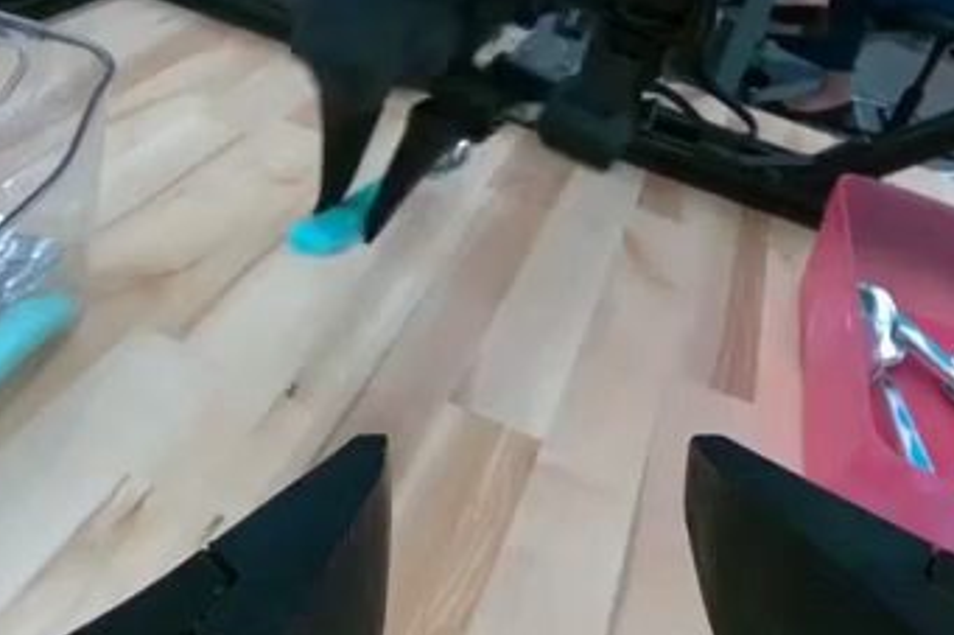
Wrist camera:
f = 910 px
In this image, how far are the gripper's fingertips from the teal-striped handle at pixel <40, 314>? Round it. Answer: Measured at the fingertips, my distance to the teal-striped handle at pixel <40, 314> is 32 cm.
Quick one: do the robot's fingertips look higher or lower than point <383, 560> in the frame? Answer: In the frame, the robot's fingertips appear higher than point <383, 560>.
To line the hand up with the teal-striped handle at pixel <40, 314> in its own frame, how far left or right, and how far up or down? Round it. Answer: The in-plane displacement from the gripper axis to the teal-striped handle at pixel <40, 314> amounts to 18 cm left and 7 cm down.
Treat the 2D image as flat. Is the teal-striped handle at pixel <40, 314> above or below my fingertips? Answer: In the 2D image, the teal-striped handle at pixel <40, 314> is above the fingertips.
